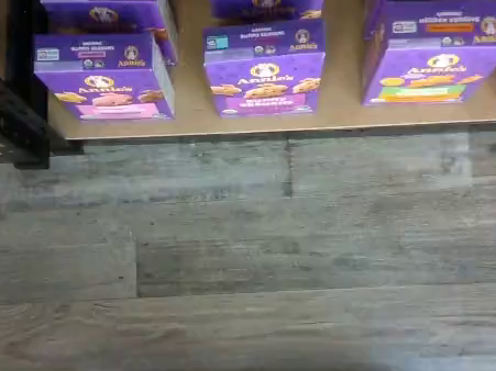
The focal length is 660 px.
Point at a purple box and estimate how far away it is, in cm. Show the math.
Pixel: (263, 67)
Edges: (206, 71), (322, 65)
Apparent size = sqrt((322 - 206)^2 + (71 - 65)^2) = 116 px
Real size: about 13.7 cm
Distance = focal length * real size / apparent size = 660 * 13.7 / 116 = 77.9 cm
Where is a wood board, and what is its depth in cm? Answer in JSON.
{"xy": [341, 111], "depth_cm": 94.0}
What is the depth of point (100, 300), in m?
0.991
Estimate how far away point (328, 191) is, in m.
0.989
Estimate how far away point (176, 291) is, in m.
0.983
